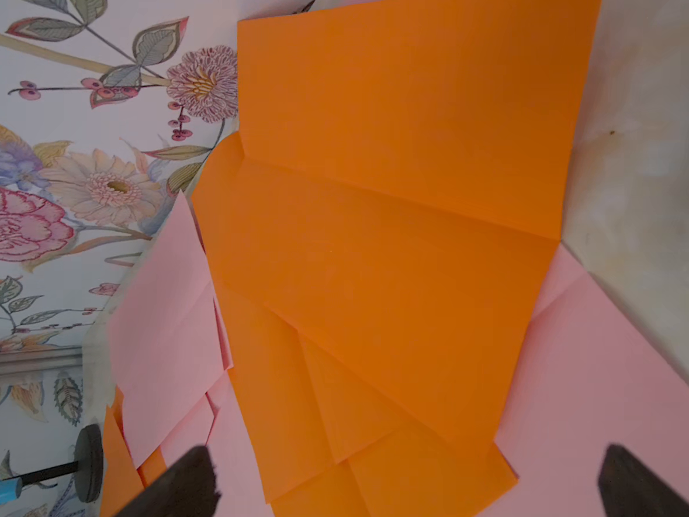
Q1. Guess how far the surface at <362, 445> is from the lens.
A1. Approximately 10 in

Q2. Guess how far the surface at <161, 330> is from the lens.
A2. Approximately 21 in

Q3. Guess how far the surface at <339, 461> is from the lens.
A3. Approximately 10 in

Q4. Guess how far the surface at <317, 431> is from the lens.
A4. Approximately 11 in

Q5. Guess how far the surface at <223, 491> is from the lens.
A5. Approximately 15 in

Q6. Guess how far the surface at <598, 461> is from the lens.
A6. Approximately 6 in

